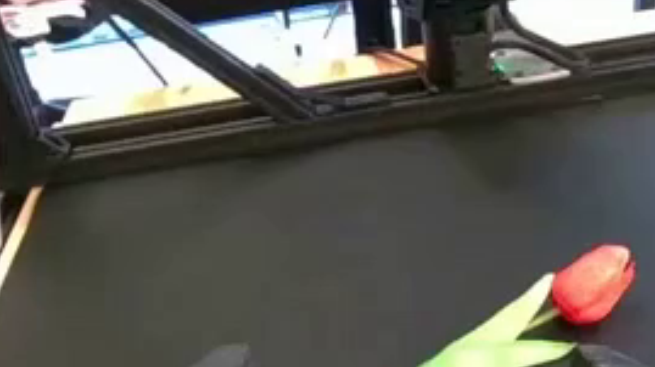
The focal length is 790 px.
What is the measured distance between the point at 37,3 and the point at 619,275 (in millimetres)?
2255

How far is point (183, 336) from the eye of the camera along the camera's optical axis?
0.437 m

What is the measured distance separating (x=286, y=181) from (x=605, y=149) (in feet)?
0.753

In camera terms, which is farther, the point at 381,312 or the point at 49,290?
the point at 49,290

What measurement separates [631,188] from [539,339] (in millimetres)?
165

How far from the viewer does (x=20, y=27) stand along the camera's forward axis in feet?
7.698

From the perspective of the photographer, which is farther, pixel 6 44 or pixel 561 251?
pixel 6 44

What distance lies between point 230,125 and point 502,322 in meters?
0.325

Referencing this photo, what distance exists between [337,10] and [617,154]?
0.546m

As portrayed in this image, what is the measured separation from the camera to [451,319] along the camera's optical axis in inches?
16.42

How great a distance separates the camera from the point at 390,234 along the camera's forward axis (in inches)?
19.64

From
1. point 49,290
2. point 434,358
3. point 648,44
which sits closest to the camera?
point 434,358

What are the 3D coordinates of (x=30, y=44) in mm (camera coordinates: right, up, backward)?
(-872, 404, -2392)

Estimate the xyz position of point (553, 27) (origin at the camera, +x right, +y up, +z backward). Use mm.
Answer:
(210, 143, -735)

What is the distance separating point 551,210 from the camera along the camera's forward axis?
0.499m

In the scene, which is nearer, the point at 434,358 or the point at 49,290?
the point at 434,358

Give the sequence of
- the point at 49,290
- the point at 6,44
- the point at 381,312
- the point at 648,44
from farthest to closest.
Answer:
the point at 648,44 → the point at 6,44 → the point at 49,290 → the point at 381,312

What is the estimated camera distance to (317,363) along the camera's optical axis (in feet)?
1.313

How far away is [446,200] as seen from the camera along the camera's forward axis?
526 mm

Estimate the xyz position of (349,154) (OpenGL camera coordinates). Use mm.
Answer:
(18, 21, -604)

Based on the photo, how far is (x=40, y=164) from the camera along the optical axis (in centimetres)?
62.2

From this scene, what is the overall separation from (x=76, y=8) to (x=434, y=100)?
2.003m

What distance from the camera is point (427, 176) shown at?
56.0 cm
